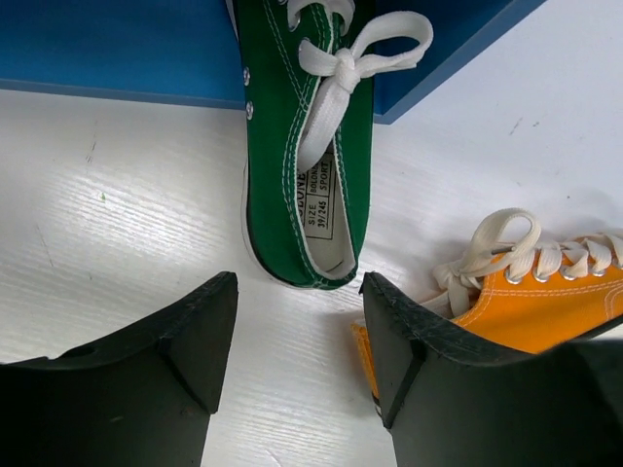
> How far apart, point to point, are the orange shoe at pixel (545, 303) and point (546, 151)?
5.5 inches
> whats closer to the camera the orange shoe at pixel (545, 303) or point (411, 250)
the orange shoe at pixel (545, 303)
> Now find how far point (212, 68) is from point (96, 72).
2.5 inches
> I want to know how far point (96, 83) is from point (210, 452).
8.5 inches
